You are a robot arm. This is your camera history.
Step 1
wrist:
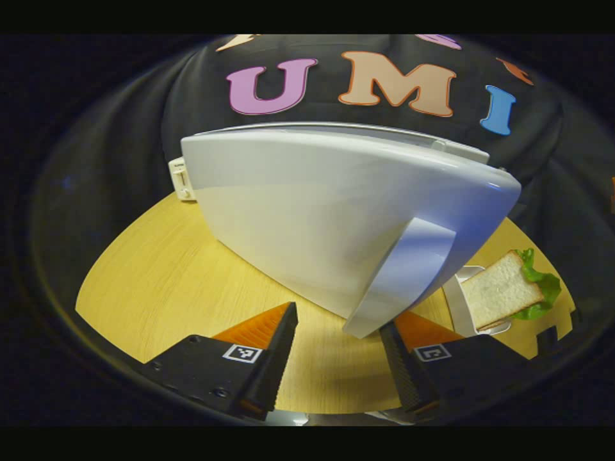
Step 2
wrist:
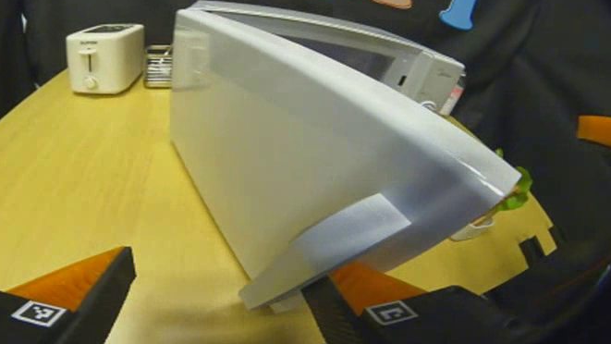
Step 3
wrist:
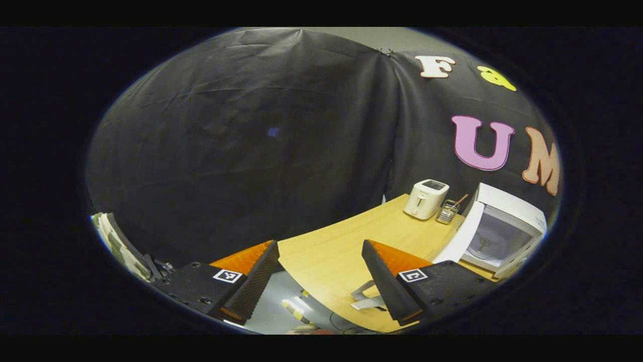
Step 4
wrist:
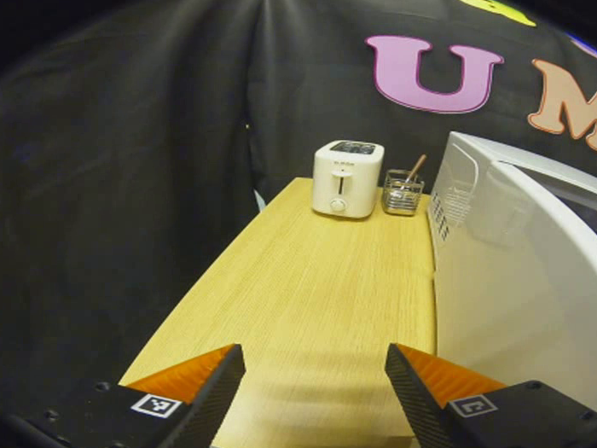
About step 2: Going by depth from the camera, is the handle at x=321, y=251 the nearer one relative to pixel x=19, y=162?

yes

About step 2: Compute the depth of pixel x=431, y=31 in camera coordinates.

73.7 centimeters

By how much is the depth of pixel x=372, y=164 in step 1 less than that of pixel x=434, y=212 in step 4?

40.6 centimeters

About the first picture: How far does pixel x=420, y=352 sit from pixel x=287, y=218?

12.6 centimeters

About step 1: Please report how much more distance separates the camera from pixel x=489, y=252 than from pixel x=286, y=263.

10.6 centimeters

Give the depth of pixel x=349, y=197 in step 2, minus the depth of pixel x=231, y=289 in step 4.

-22.9 centimeters

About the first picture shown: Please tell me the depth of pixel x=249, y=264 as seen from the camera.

31.4 centimeters

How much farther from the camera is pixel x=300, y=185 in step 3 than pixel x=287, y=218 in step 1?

47.9 centimeters

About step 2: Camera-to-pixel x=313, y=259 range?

12.0 centimeters

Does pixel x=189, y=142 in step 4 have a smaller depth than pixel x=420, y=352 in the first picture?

no

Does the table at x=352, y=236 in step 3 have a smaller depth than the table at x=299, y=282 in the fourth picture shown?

no

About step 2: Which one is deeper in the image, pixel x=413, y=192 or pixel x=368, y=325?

pixel x=413, y=192

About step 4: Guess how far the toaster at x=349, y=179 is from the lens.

47.4 centimeters

